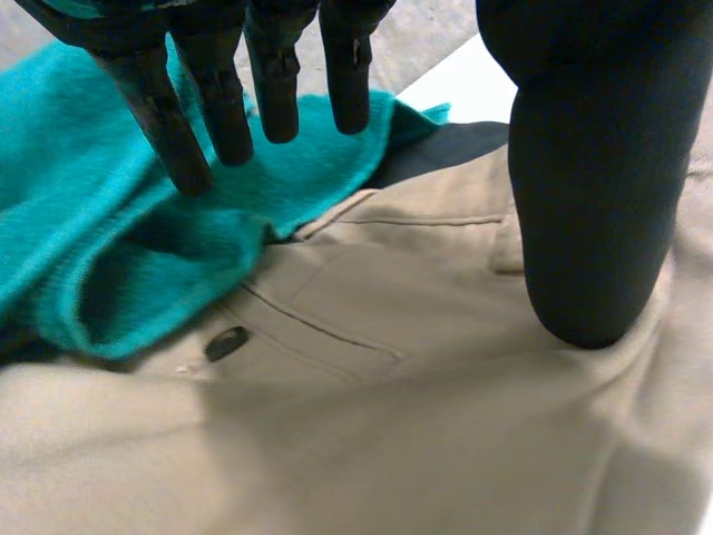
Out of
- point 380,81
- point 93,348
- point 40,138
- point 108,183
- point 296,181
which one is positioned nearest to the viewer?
point 93,348

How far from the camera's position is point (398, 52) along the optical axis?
0.600 m

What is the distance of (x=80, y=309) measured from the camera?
15.1cm

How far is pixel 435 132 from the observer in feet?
1.034

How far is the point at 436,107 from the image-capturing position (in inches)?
13.76

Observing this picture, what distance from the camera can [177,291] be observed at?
156 mm

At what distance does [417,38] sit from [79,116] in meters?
0.531

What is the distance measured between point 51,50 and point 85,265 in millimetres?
123

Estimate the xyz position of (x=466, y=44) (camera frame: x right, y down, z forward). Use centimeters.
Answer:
(15.7, -32.9, 62.8)

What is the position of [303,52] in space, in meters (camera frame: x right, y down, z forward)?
(-0.067, -0.273, 0.544)

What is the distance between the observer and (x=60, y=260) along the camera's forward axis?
0.150 metres

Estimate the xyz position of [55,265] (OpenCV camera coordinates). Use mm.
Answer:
(-104, -2, 148)

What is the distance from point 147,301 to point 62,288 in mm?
26

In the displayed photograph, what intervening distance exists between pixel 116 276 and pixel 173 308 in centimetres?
2.4

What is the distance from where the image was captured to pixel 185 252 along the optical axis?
0.169 m

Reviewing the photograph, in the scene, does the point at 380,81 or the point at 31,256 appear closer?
the point at 31,256

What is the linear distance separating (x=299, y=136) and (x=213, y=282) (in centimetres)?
13.5

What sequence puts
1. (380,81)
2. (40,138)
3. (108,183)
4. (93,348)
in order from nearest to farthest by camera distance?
(93,348) < (108,183) < (40,138) < (380,81)

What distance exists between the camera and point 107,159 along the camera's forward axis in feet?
0.591

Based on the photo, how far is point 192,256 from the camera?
16.8cm

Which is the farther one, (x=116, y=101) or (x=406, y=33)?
(x=406, y=33)

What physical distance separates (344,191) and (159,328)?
0.508 feet

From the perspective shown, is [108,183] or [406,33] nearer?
[108,183]
